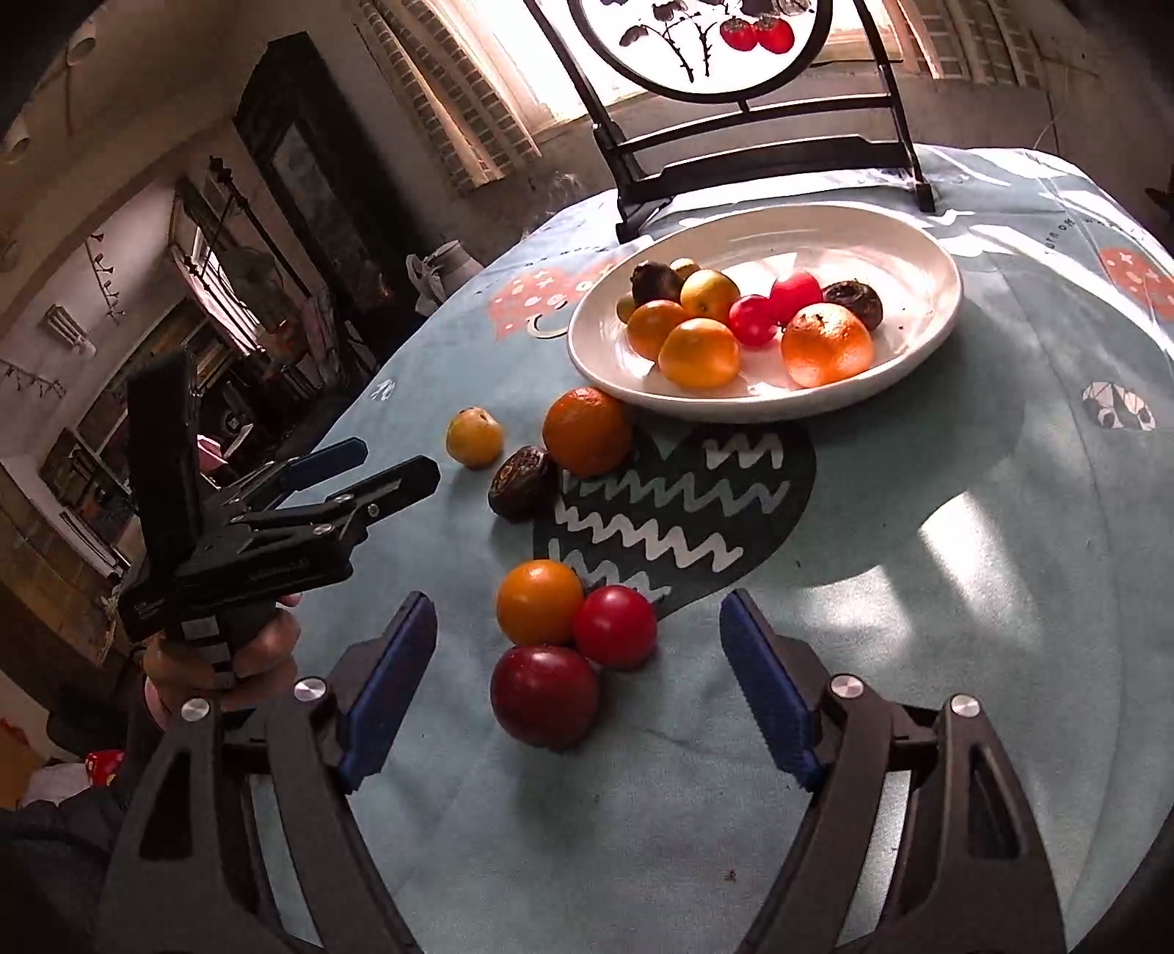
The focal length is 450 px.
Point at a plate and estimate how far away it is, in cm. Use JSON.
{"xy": [833, 240], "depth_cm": 27.4}
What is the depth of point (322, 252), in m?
1.52
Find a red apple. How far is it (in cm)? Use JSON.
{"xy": [544, 690], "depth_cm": 13.5}
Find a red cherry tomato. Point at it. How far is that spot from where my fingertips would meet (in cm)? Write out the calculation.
Where the fingertips would meet: at (585, 603), depth ≈ 12.9 cm
Red cherry tomato: at (613, 627), depth ≈ 15.1 cm
Forward = object depth - fingertip depth = 15.1 - 12.9 = 2.2 cm
Right of the fingertips ≈ 1.0 cm
Down from the fingertips ≈ 1.5 cm
Straight-line distance = √(forward² + right² + down²) = √(2.2² + 1.0² + 1.5²) = 2.8 cm
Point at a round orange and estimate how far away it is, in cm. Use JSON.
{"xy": [540, 594], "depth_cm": 16.9}
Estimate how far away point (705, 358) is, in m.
0.21
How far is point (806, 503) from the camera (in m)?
0.17
